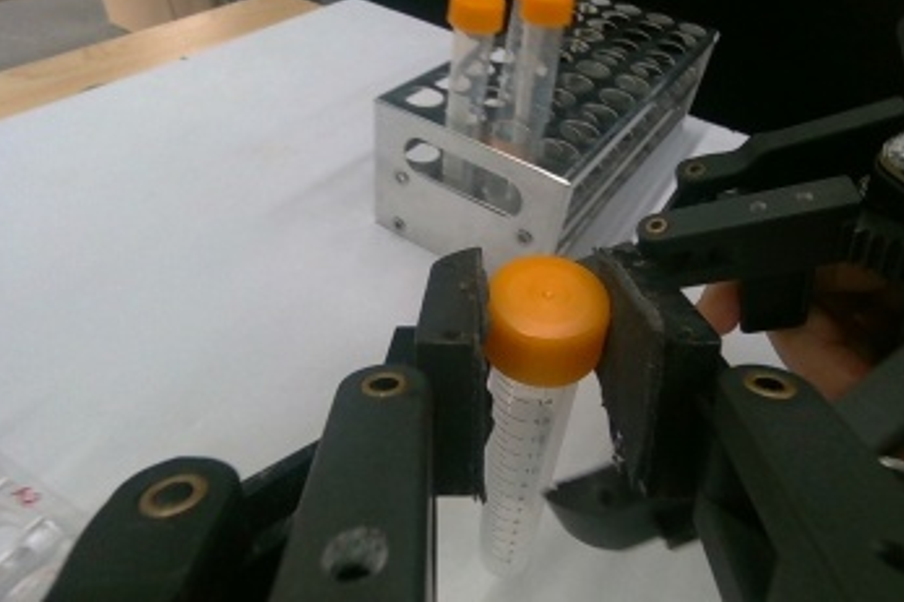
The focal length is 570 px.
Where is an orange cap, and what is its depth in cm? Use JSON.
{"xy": [475, 3], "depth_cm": 21.5}
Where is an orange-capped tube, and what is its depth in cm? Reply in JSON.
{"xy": [540, 340], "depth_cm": 9.2}
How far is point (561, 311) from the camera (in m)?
0.096
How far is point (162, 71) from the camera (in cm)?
39.9
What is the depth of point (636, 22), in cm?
37.8
